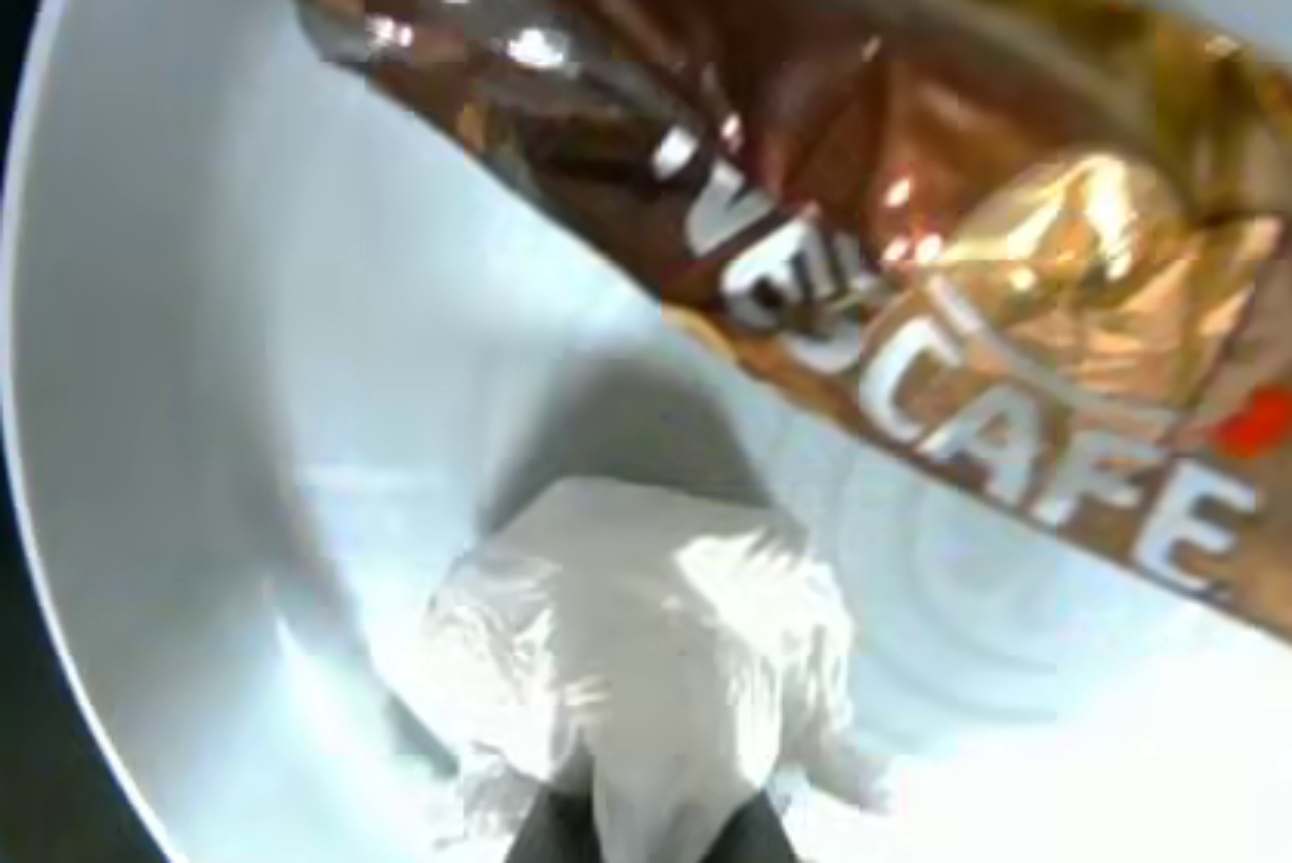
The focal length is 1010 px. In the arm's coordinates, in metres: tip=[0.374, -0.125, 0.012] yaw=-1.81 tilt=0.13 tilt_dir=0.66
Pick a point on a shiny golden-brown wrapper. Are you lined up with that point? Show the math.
Shiny golden-brown wrapper: pixel (972, 394)
Spot straight below the gripper: (677, 638)
Error right in the image ≈ 0.029 m
Error up in the image ≈ 0.035 m
Image right, in the arm's axes = (cos(yaw), sin(yaw)) = (cos(-1.81), sin(-1.81)) = (-0.237, -0.972)
Image up, in the arm's axes = (-sin(yaw), cos(yaw)) = (0.972, -0.237)
Move = error right * image right + error up * image up = 0.029 * (-0.237, -0.972) + 0.035 * (0.972, -0.237) = (0.027, -0.036) m
Target = tip + move = (0.374, -0.125) + (0.027, -0.036) = (0.401, -0.161) m
Distance to move = sqrt(0.027^2 + (-0.036)^2) = 0.045 m
Lined up (within 0.02 m)? 0.045 >= 0.02, so no
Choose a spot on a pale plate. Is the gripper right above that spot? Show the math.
Pale plate: pixel (202, 484)
Spot straight below the gripper: (677, 638)
Error right in the image ≈ -0.050 m
Error up in the image ≈ 0.021 m
Image right, in the arm's axes = (cos(yaw), sin(yaw)) = (cos(-1.81), sin(-1.81)) = (-0.237, -0.972)
Image up, in the arm's axes = (-sin(yaw), cos(yaw)) = (0.972, -0.237)
Move = error right * image right + error up * image up = -0.050 * (-0.237, -0.972) + 0.021 * (0.972, -0.237) = (0.032, 0.044) m
Target = tip + move = (0.374, -0.125) + (0.032, 0.044) = (0.406, -0.081) m
Distance to move = sqrt(0.032^2 + 0.044^2) = 0.054 m
Lined up (within 0.02 m)? 0.054 >= 0.02, so no
